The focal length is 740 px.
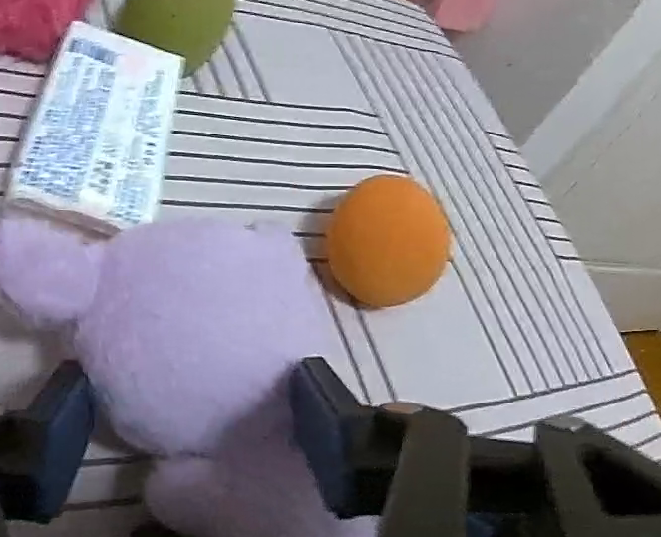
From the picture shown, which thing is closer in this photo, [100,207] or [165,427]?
[165,427]

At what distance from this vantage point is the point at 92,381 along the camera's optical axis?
14.4 centimetres

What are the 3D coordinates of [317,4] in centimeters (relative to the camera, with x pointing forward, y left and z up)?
(36.0, 0.4, 13.2)

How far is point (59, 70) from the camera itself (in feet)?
0.679

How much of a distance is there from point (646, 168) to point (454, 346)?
84.0 cm

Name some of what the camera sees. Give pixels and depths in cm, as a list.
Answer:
- orange ball (386,239): 23.0 cm
- white tissue pack (95,123): 20.2 cm
- purple plush toy (178,328): 15.1 cm

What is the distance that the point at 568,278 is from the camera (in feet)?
1.078

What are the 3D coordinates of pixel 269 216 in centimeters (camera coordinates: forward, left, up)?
(25.0, 2.0, 1.7)

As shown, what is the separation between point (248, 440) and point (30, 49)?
155 millimetres

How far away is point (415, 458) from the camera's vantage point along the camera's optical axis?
0.097m

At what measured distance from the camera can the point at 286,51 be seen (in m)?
0.318

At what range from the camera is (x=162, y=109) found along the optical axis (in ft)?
0.727

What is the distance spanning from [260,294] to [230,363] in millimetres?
20

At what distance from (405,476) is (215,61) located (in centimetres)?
23.0

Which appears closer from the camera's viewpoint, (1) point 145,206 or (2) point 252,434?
(2) point 252,434

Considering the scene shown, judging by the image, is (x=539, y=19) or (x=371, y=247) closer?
(x=371, y=247)

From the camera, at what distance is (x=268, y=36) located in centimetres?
31.8

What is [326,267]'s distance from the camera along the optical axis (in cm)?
25.1
